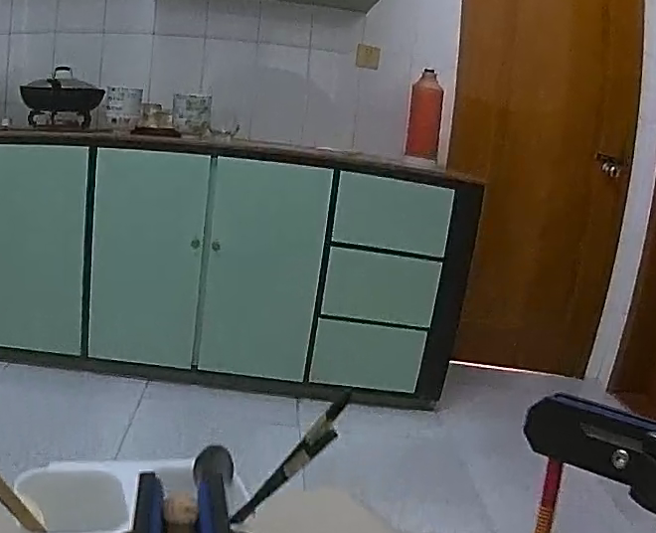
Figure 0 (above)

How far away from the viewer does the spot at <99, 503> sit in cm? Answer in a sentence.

The z-distance from the camera to the spot at <99, 503> is 36 cm.

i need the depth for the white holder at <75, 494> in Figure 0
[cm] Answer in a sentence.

Along the camera's viewing axis, the white holder at <75, 494> in Figure 0 is 36 cm out.

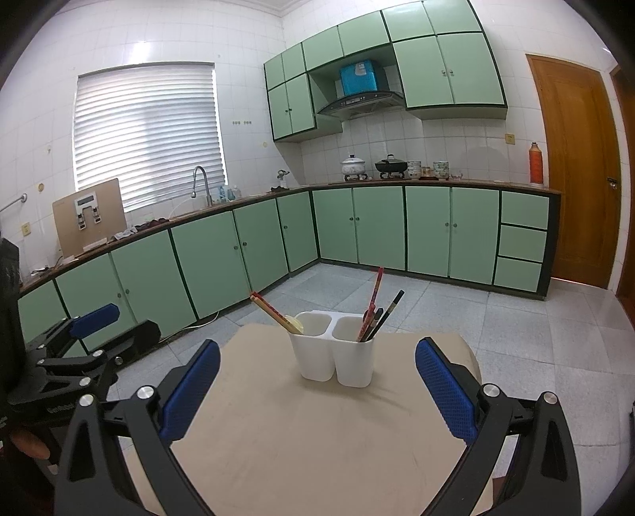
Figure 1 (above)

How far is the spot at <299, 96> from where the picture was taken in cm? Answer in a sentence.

The distance between the camera and the spot at <299, 96> comes out to 201 cm.

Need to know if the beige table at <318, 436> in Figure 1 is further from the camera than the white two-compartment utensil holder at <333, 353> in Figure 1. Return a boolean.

False

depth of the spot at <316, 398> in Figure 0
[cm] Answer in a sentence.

The distance between the lens and the spot at <316, 398> in Figure 0 is 201 cm.

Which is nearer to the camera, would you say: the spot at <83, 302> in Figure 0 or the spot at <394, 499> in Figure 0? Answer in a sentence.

Comparing how far the spot at <83, 302> in Figure 0 and the spot at <394, 499> in Figure 0 are from the camera, the nearer is the spot at <394, 499> in Figure 0.

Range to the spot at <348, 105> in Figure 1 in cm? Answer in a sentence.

The camera is separated from the spot at <348, 105> in Figure 1 by 176 cm.

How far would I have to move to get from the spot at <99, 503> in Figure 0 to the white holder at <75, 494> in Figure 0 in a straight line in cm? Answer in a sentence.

distance from the spot at <99, 503> in Figure 0 to the white holder at <75, 494> in Figure 0 is roughly 2 cm

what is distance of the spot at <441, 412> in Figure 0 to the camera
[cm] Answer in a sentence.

The distance between the lens and the spot at <441, 412> in Figure 0 is 209 cm.

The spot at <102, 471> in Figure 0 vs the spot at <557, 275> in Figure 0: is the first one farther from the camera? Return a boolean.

False

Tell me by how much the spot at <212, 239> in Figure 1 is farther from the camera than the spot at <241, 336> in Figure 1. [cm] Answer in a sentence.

The distance from the camera to the spot at <212, 239> in Figure 1 minus the distance to the spot at <241, 336> in Figure 1 comes out to 97 cm.

